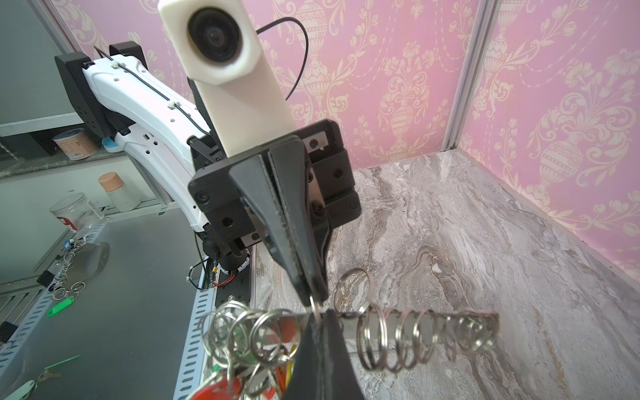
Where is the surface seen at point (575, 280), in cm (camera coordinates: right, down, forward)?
(49.1, 15.6, 43.5)

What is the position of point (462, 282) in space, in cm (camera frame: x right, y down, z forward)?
(28.2, 16.7, 45.4)

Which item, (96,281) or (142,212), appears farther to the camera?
(142,212)

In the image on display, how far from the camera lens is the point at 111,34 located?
0.50 m

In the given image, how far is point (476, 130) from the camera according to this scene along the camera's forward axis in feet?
2.44

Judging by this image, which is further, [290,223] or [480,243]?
[480,243]

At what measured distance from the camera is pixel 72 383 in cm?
39.0

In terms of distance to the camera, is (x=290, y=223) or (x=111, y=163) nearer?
(x=290, y=223)

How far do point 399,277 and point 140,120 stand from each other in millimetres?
509

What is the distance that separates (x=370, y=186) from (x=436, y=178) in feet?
0.68

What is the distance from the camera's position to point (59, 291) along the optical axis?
0.52 metres

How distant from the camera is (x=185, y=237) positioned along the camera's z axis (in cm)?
61.7

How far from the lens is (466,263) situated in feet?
1.58

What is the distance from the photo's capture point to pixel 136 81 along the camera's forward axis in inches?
11.83

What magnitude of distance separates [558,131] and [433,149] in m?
0.37

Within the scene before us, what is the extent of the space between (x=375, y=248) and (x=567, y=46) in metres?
0.57

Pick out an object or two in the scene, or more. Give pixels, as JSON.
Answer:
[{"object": "large flat silvery metal keyring", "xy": [425, 327]}]

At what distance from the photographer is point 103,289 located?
0.52 meters
